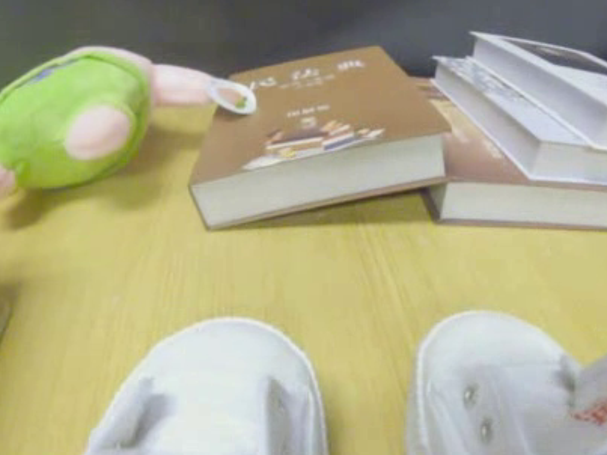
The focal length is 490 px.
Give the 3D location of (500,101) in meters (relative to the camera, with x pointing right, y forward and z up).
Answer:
(0.159, 0.382, 0.128)

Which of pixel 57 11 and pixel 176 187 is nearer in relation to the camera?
pixel 176 187

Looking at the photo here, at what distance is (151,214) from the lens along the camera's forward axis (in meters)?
0.339

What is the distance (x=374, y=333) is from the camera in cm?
24.4

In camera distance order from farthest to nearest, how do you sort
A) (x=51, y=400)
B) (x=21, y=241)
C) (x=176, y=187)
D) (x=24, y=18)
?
(x=24, y=18), (x=176, y=187), (x=21, y=241), (x=51, y=400)

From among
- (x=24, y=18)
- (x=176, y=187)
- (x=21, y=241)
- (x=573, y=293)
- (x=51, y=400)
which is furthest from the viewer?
(x=24, y=18)

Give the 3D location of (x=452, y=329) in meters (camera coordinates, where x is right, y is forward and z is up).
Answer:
(0.060, 0.187, -0.046)

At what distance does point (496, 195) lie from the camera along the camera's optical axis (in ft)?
1.076

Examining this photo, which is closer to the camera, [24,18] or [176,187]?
[176,187]

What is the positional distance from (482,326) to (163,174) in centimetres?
28.9

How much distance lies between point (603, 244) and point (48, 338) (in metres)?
0.374

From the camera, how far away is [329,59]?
505 millimetres

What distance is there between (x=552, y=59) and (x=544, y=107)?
110 mm

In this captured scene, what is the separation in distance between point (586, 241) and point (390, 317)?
178mm

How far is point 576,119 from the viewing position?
0.330 m

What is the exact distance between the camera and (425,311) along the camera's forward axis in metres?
0.258

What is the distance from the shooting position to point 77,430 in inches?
7.62

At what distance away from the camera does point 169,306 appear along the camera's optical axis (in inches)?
10.32

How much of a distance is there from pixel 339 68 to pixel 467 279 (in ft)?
0.952

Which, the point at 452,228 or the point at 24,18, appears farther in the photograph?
the point at 24,18

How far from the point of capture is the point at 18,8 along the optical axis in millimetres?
621

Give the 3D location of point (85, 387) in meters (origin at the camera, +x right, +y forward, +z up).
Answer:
(-0.110, 0.214, -0.084)

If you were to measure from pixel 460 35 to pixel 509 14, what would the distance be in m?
0.091
